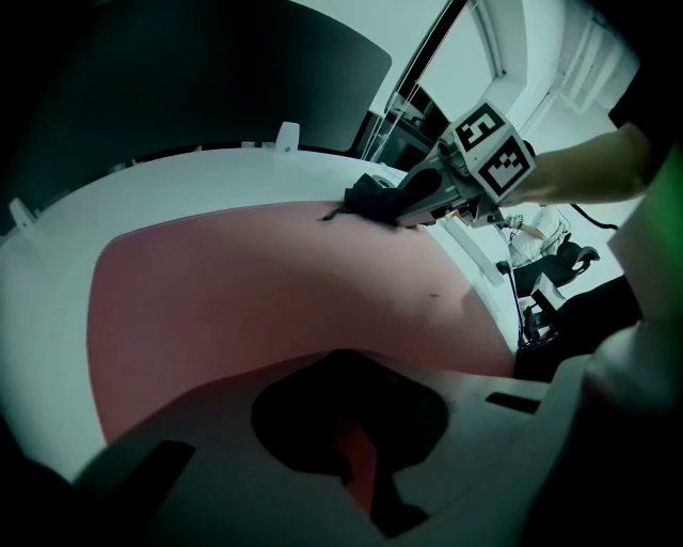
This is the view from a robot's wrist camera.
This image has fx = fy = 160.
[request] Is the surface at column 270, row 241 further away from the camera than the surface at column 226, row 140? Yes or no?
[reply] no
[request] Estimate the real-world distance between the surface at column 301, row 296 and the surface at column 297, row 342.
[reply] 3.7 centimeters
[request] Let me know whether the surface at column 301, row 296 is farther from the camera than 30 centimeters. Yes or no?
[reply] no
